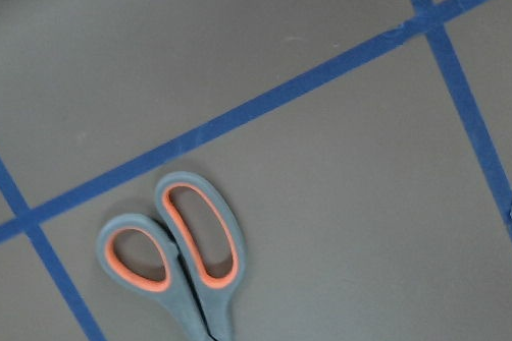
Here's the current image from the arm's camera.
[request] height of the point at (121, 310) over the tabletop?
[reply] 0.000 metres
